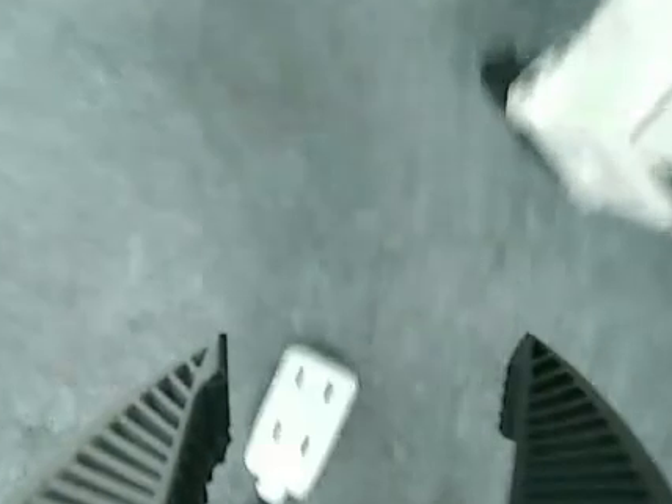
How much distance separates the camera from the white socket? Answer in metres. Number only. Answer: 0.287
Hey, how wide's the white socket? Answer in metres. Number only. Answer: 0.034
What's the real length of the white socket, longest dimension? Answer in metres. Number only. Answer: 0.066
